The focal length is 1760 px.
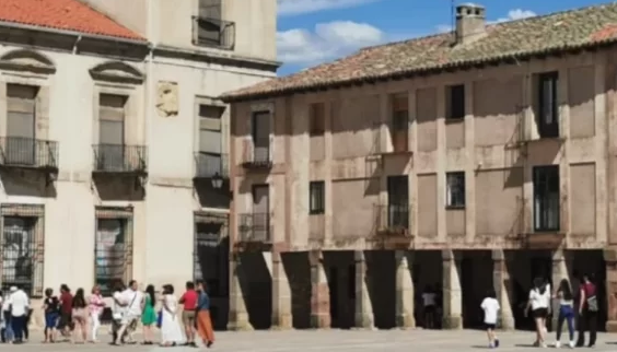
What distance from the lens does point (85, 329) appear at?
40.3 metres

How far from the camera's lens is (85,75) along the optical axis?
48.6 metres

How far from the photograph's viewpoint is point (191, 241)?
5124 centimetres

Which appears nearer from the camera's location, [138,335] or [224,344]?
[224,344]

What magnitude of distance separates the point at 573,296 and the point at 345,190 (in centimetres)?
1042

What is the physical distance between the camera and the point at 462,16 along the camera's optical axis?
158ft

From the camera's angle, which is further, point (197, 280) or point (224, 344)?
point (197, 280)

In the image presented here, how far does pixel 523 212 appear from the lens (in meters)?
43.6

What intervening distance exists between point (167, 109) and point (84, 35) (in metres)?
3.81

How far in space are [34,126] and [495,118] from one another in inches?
485

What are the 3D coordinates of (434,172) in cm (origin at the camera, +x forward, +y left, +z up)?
(4616, -327, 10)

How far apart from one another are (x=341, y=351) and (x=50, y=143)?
56.0ft

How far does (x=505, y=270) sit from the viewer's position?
4401 centimetres

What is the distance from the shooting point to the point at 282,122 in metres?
50.9

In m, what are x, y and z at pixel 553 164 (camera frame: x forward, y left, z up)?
(42.95, -5.86, 0.28)

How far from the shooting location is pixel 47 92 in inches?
1871

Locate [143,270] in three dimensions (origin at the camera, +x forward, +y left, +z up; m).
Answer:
(49.48, 4.62, -2.66)

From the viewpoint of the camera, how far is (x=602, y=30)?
4258 cm

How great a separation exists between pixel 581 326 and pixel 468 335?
607cm

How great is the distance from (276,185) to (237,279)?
3.24 meters
